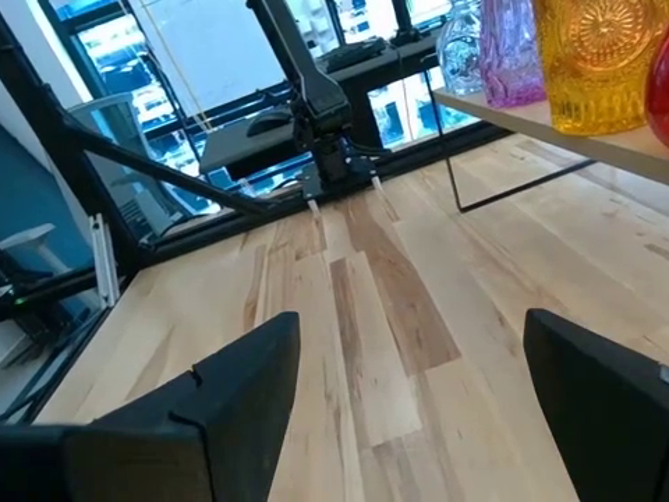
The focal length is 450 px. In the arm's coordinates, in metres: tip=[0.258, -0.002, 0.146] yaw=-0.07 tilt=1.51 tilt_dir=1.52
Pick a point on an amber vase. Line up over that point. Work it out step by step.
Amber vase: at (600, 34)
Spot straight below the gripper: below the image
Error right in the image ≈ 0.109 m
Error up in the image ≈ 0.132 m
Image right, in the arm's axes = (cos(yaw), sin(yaw)) = (cos(-0.07), sin(-0.07)) = (0.998, -0.070)
Image up, in the arm's axes = (-sin(yaw), cos(yaw)) = (0.070, 0.998)
Move = error right * image right + error up * image up = 0.109 * (0.998, -0.070) + 0.132 * (0.070, 0.998) = (0.118, 0.124) m
New position = tip + move = (0.258, -0.002) + (0.118, 0.124) = (0.376, 0.122) m
Distance to move = sqrt(0.118^2 + 0.124^2) = 0.171 m
Already lined up (within 0.02 m)? 0.171 >= 0.02, so no
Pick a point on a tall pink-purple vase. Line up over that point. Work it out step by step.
Tall pink-purple vase: at (509, 50)
Spot straight below the gripper: below the image
Error right in the image ≈ 0.100 m
Error up in the image ≈ 0.255 m
Image right, in the arm's axes = (cos(yaw), sin(yaw)) = (cos(-0.07), sin(-0.07)) = (0.998, -0.070)
Image up, in the arm's axes = (-sin(yaw), cos(yaw)) = (0.070, 0.998)
Move = error right * image right + error up * image up = 0.100 * (0.998, -0.070) + 0.255 * (0.070, 0.998) = (0.118, 0.247) m
New position = tip + move = (0.258, -0.002) + (0.118, 0.247) = (0.376, 0.245) m
Distance to move = sqrt(0.118^2 + 0.247^2) = 0.274 m
Already lined up (within 0.02 m)? 0.274 >= 0.02, so no
